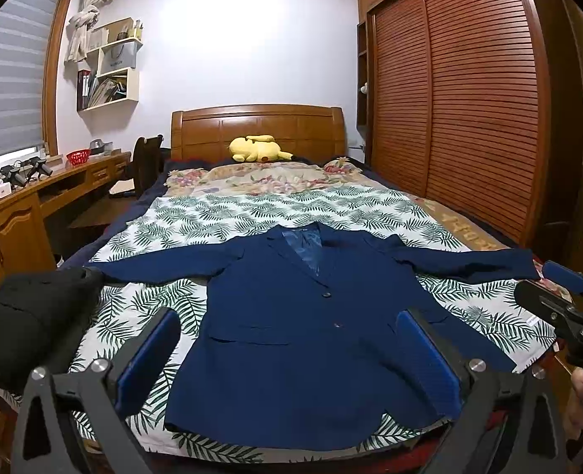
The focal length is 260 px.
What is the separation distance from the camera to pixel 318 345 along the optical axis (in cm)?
37.9

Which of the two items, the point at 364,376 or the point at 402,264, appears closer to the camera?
the point at 364,376

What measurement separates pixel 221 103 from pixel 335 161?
1081 mm

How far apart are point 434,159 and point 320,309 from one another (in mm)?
1111

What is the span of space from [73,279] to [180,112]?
189.8cm

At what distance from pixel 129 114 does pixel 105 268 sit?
1919 millimetres

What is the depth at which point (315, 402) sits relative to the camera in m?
0.27

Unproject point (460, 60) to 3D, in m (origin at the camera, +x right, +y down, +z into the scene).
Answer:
(0.779, -0.809, 0.772)

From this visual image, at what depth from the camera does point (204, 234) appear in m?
0.77

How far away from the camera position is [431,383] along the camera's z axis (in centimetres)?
7.3

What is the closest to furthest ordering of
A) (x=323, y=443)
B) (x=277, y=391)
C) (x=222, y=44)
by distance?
(x=323, y=443) < (x=277, y=391) < (x=222, y=44)

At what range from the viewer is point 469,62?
73.0 cm

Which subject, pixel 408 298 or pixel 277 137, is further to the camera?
pixel 277 137

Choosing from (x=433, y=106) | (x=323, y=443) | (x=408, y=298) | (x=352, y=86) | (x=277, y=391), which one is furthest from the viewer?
(x=352, y=86)

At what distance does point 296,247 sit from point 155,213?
68.2 cm

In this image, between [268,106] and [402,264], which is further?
[268,106]

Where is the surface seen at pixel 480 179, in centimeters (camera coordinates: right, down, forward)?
(80.9, -24.5, 86.3)

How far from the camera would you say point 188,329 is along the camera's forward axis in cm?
42.3

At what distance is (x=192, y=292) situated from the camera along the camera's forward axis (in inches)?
20.25

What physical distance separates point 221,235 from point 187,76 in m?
1.79

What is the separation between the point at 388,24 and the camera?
123.8cm

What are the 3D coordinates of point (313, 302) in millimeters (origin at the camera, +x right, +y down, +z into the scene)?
(43, 129, 496)

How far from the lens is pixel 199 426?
0.21m
